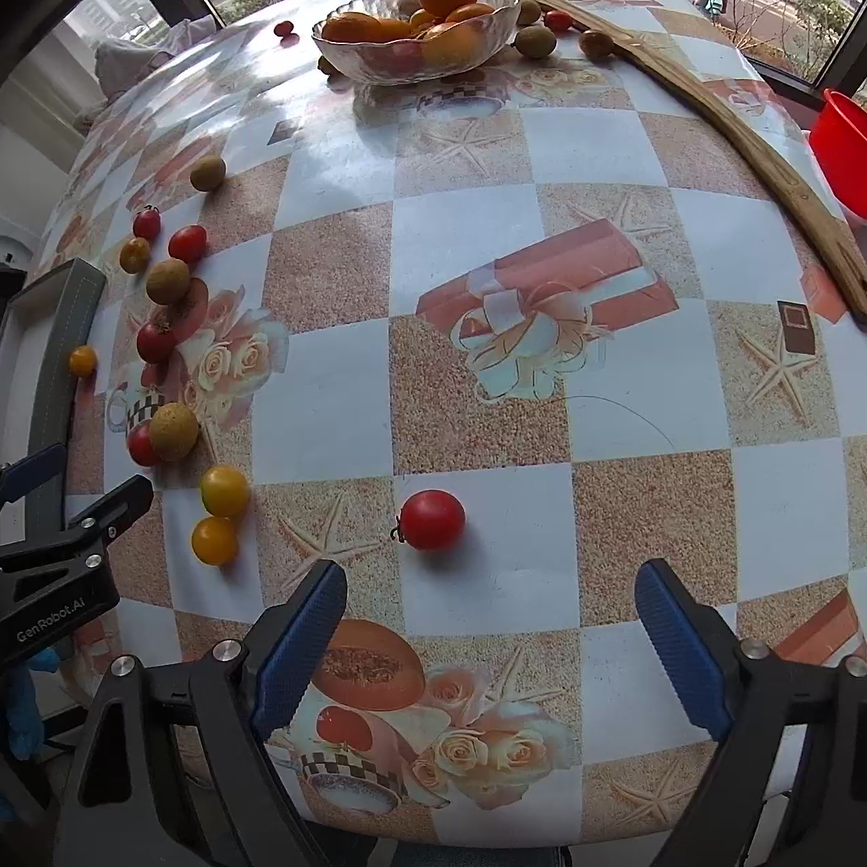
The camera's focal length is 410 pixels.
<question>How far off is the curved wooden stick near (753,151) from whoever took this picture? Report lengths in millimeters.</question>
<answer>Close to 138 millimeters.</answer>
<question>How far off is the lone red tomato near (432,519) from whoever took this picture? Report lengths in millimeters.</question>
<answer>Close to 132 millimeters.</answer>
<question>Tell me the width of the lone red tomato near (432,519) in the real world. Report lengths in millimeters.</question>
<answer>It's about 22 millimeters across.</answer>
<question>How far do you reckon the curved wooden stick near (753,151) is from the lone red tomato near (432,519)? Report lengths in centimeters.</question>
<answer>Somewhere around 24.4 centimeters.</answer>
